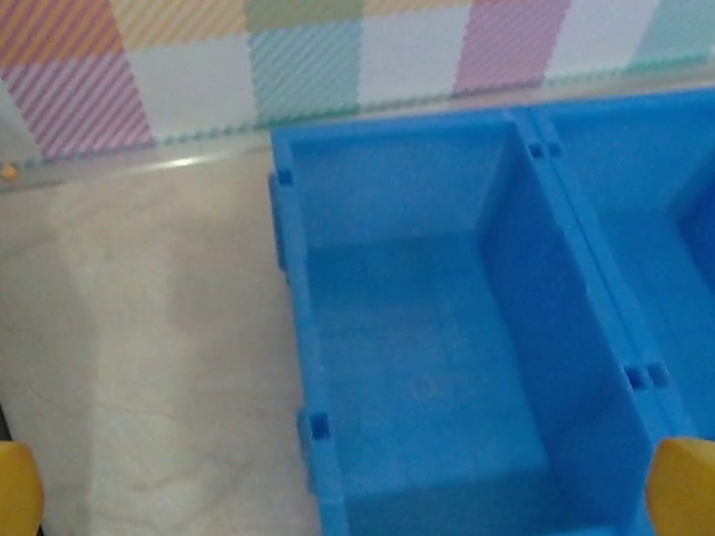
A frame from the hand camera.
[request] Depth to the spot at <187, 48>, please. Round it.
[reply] Around 43 cm.
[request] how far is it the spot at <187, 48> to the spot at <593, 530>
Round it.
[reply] About 39 cm, straight-line.
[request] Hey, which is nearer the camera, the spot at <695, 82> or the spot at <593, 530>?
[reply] The spot at <593, 530>, by the look of it.
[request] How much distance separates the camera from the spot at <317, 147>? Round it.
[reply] About 35 cm from the camera.
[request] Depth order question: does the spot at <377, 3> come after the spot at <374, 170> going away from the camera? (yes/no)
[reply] yes
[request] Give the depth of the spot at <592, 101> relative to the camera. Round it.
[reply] Its depth is about 37 cm.
